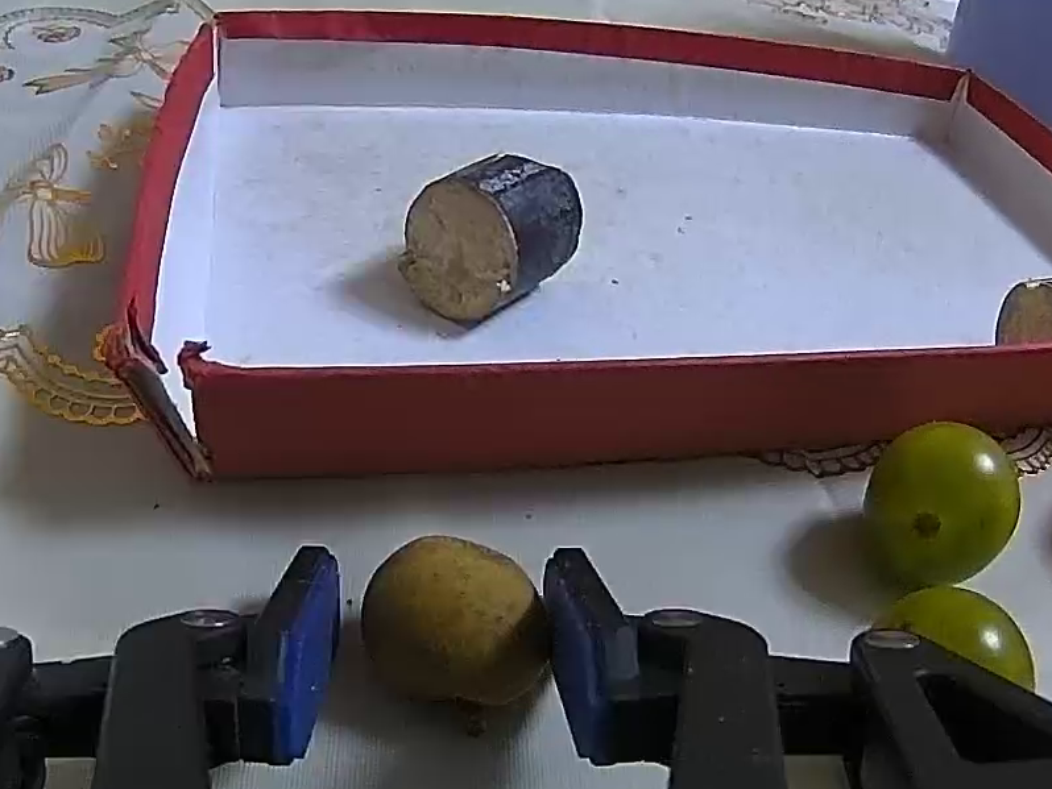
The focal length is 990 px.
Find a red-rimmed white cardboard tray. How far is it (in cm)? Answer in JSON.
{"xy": [804, 229], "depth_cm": 30.7}
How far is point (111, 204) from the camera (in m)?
0.272
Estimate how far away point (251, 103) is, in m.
0.335
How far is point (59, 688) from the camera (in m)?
0.093
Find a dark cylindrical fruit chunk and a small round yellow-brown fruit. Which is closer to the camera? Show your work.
Dark cylindrical fruit chunk: pixel (489, 229), depth ≈ 23.2 cm
Small round yellow-brown fruit: pixel (452, 622), depth ≈ 13.8 cm
Compare the depths: 13.8 < 23.2
Closer: small round yellow-brown fruit
